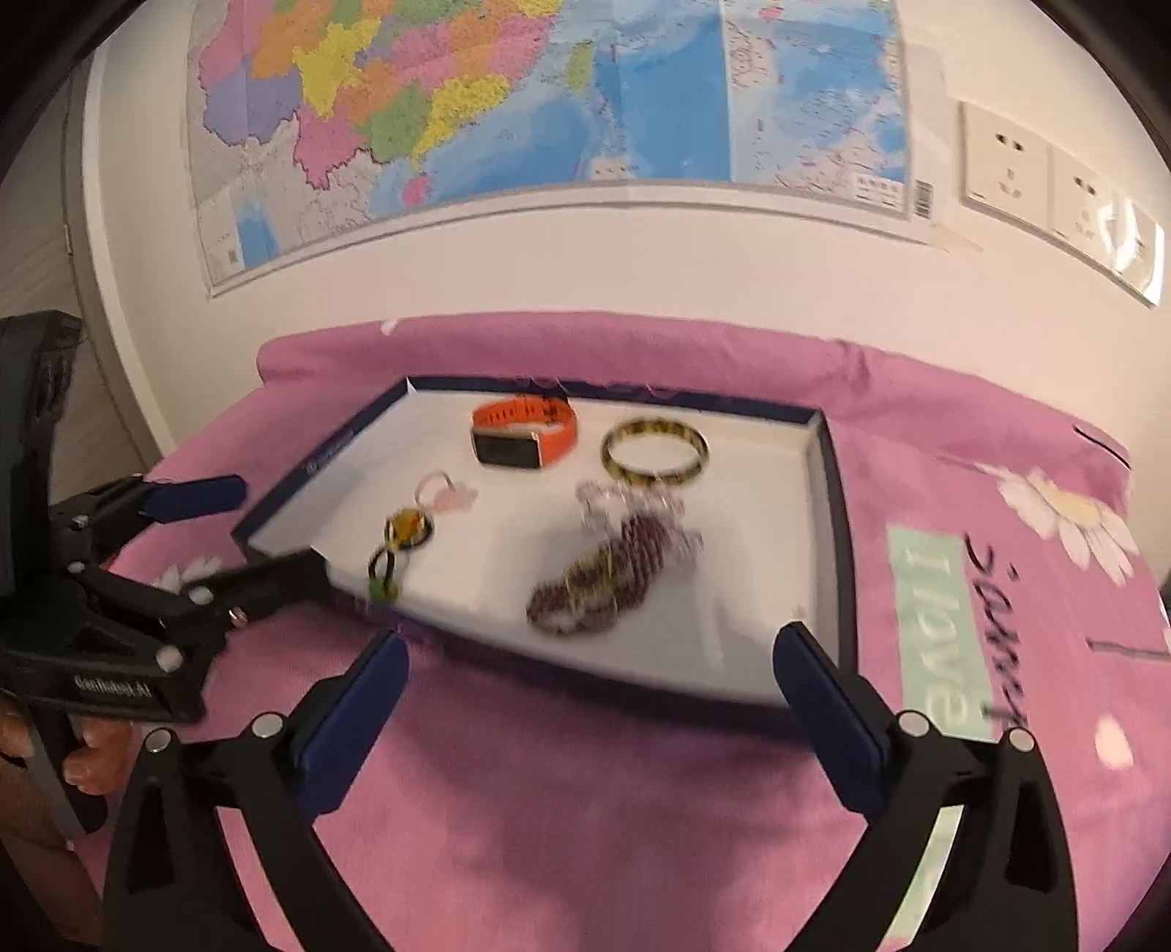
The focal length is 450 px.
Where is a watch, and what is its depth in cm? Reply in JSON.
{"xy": [498, 444], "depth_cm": 25.3}
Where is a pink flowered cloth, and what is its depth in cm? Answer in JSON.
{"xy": [514, 818], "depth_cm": 12.0}
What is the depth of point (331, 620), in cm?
18.6
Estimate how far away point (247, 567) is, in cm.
10.6
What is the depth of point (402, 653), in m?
0.105
